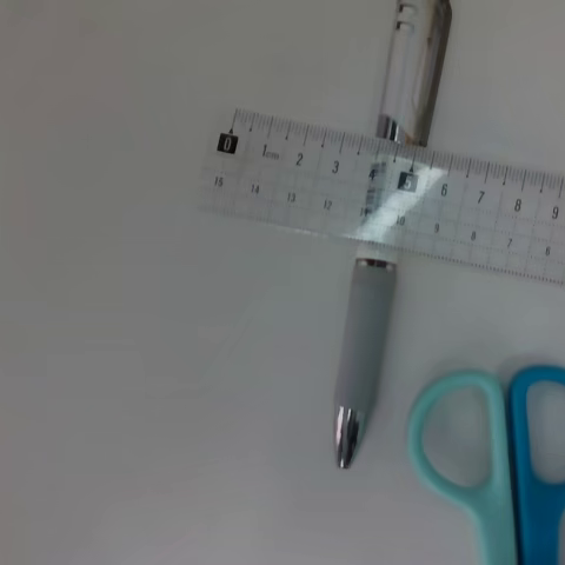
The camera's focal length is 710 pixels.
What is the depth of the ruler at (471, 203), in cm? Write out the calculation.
True span ~ 2.9 cm
Endpoints: (459, 263), (481, 160)
Span in the image = sqrt((481 - 459)**2 + (263 - 160)**2) = 105 px
Depth = focal length * true span / span in the image = 710 * 2.9 / 105 = 19.6 cm
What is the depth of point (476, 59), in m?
0.20
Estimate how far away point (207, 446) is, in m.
0.20
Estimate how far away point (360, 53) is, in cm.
20.4
